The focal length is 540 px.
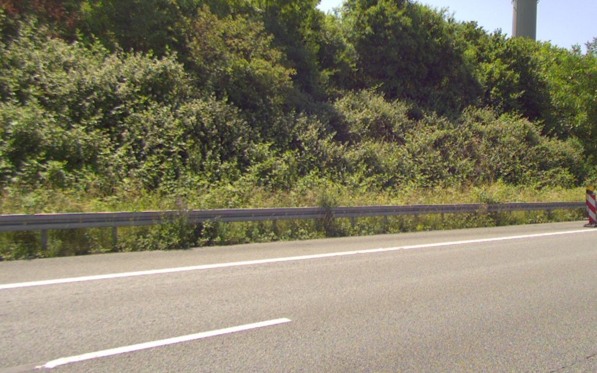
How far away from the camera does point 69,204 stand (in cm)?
1226

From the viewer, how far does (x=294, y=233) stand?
48.1 ft

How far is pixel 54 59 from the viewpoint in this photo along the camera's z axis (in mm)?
18172

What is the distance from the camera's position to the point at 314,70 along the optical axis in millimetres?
26424

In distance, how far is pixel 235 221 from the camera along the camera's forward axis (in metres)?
14.0

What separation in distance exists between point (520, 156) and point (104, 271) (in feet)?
75.6

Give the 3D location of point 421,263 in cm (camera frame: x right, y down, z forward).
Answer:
(223, 134, 958)

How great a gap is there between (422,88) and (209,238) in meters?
20.9

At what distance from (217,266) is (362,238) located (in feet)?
18.6

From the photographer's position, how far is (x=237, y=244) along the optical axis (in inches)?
512

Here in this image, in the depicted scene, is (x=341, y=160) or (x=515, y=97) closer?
(x=341, y=160)

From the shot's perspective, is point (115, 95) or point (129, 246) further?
point (115, 95)

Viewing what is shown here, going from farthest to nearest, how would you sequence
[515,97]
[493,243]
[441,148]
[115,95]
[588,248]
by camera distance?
[515,97] → [441,148] → [115,95] → [493,243] → [588,248]

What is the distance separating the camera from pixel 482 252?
11.2 meters

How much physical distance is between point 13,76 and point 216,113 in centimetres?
585

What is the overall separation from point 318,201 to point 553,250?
6.54 meters

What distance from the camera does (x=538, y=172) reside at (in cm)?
2667

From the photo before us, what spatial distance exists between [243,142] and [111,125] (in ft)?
13.3

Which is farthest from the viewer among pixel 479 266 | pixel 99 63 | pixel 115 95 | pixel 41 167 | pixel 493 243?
pixel 99 63

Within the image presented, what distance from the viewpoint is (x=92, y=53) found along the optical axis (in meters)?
21.8

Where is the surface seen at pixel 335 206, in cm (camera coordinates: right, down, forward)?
(108, 57, 1556)

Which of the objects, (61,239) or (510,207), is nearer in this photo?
(61,239)

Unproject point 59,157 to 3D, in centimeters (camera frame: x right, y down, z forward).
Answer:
(-629, -74, 1538)
